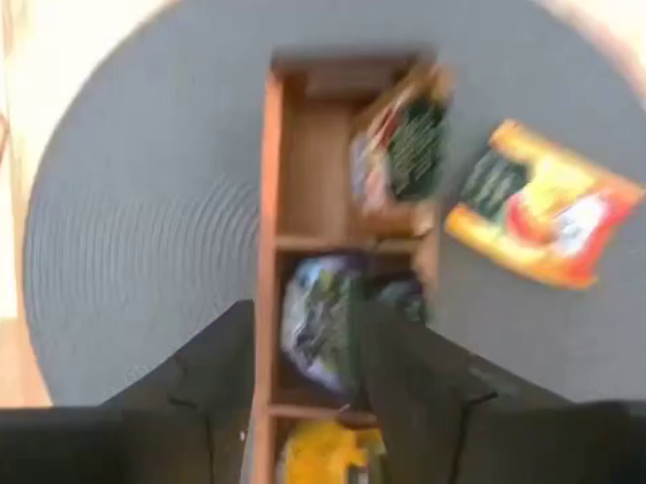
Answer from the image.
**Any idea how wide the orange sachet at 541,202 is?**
72 mm

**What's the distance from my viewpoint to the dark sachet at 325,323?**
192 mm

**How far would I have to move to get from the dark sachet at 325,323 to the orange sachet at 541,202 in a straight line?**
130 mm

